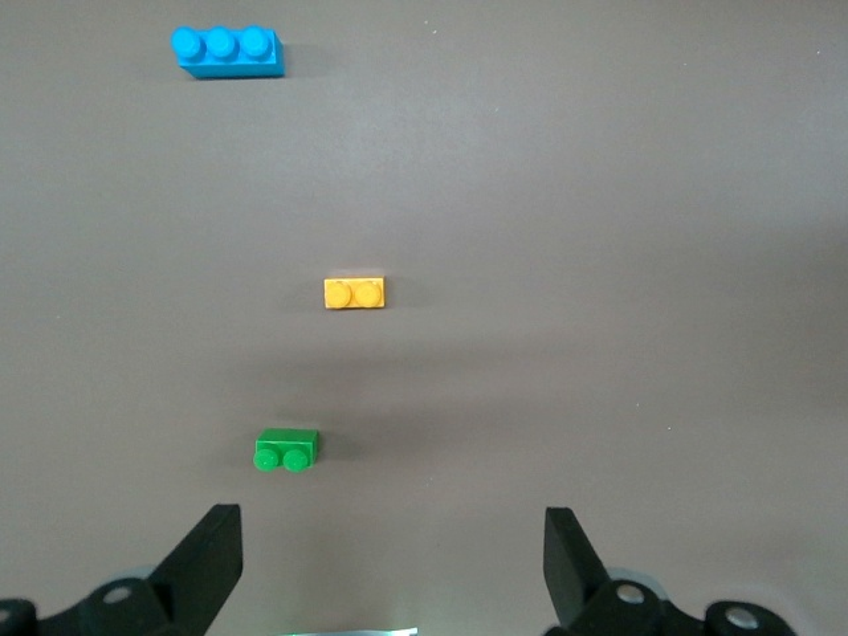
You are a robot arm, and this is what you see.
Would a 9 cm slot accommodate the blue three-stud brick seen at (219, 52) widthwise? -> yes
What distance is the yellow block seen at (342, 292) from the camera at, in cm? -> 53.7 cm
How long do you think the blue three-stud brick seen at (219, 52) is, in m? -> 0.100 m
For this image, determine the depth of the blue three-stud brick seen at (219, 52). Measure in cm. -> 48.8 cm
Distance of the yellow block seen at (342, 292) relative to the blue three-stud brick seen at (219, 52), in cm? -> 25.7 cm
